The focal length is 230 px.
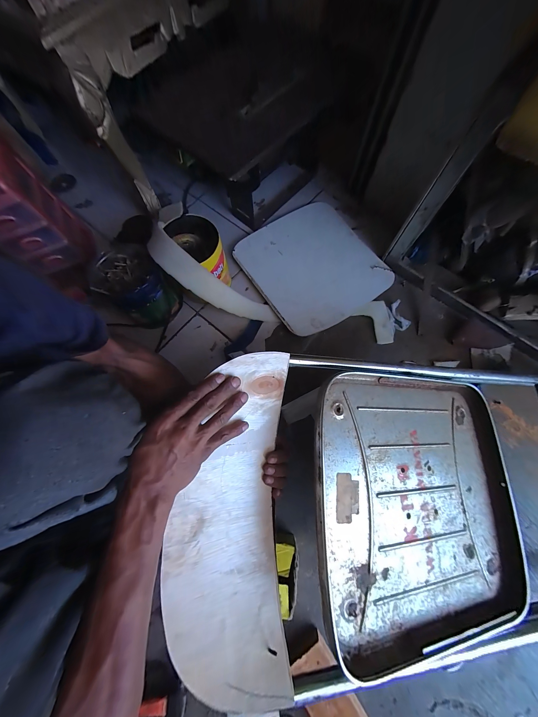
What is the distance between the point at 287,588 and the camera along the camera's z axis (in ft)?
1.44

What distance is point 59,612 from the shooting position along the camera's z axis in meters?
0.19

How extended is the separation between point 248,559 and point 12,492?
12.15 inches

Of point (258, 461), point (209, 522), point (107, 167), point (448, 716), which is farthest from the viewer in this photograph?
point (107, 167)

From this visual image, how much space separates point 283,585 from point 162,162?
105.0 centimetres

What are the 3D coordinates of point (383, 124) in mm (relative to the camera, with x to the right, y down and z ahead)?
(305, -624, 609)

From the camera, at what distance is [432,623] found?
328mm

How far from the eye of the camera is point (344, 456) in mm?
350

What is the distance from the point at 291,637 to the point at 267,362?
541mm

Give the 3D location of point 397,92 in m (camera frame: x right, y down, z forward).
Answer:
(0.307, -0.638, 0.547)

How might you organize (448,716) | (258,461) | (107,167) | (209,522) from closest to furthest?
(209,522)
(258,461)
(448,716)
(107,167)

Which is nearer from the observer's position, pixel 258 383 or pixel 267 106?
pixel 258 383

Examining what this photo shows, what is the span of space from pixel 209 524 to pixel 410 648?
30.8 centimetres

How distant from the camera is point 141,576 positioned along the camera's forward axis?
0.738ft

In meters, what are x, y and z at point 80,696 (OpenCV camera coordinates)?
(-0.148, 0.264, 0.179)

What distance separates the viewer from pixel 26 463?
0.458 feet

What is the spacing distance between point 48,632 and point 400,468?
43.5 cm

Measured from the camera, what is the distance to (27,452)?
0.14 metres

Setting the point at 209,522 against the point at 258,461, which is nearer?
the point at 209,522

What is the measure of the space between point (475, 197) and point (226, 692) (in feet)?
3.13

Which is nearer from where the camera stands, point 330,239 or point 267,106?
point 267,106

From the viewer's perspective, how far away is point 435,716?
41.7 cm

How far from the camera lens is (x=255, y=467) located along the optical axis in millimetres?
363
